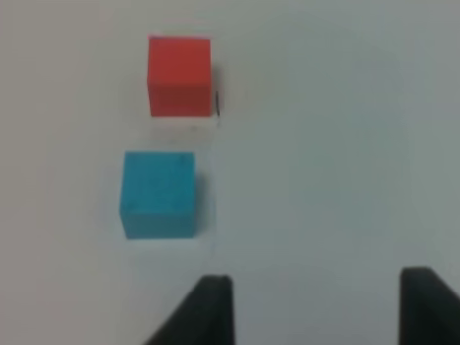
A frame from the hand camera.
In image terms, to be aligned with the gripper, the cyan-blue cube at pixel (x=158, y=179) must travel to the right.
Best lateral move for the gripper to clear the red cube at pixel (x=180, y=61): right.
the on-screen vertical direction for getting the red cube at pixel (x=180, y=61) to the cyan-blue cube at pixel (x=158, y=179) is down
